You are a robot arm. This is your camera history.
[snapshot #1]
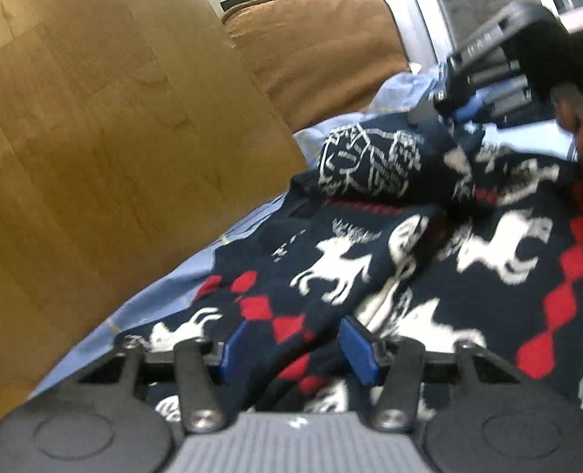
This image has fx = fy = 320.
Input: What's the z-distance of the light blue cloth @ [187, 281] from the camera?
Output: 291 millimeters
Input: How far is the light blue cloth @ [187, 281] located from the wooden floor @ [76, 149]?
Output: 172 millimeters
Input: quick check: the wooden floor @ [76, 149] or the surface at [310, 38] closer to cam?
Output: the wooden floor @ [76, 149]
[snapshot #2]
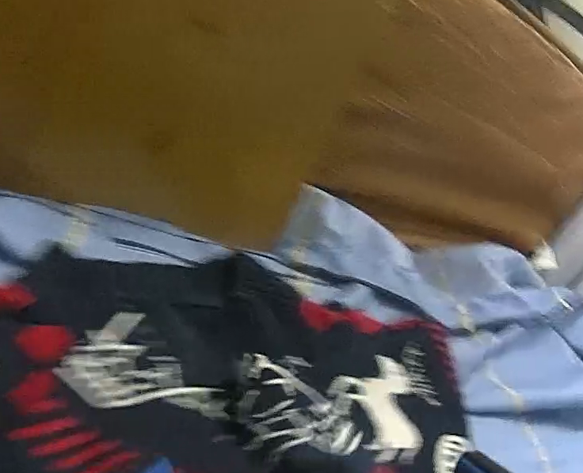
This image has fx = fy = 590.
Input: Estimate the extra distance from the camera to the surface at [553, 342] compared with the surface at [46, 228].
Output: 132 millimeters
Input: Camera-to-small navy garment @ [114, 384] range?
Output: 215 millimeters
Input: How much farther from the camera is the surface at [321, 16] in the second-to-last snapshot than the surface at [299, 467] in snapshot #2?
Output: 132 millimeters
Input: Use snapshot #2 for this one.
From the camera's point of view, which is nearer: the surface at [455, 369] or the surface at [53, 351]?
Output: the surface at [53, 351]
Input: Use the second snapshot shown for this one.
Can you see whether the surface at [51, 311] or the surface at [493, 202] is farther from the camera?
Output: the surface at [493, 202]
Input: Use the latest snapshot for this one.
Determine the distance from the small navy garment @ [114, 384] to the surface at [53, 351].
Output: 37 millimeters
